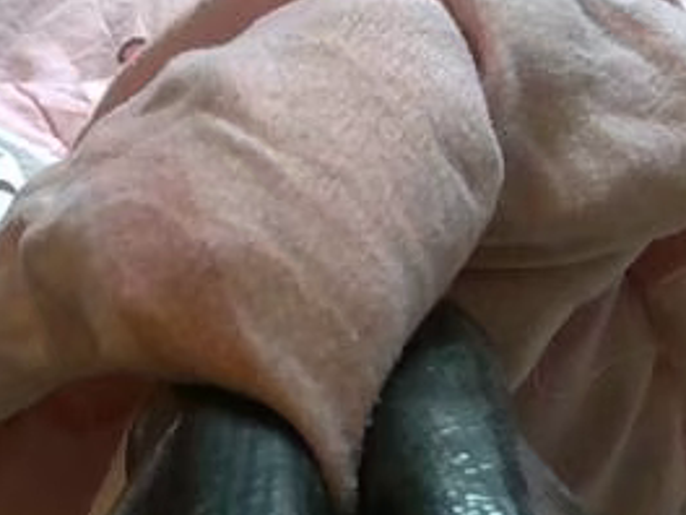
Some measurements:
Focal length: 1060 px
The surface at (84, 227) appears at a camera distance of 8 cm.
Looking at the surface at (502, 120) and the surface at (58, 19), the camera sits closer to the surface at (502, 120).
Comparing the surface at (585, 250) and the surface at (206, 352), the smaller distance from the camera belongs to the surface at (206, 352).
From the lens, the surface at (253, 35) is about 10 cm away.
The camera sees the surface at (656, 118) at a depth of 12 cm.
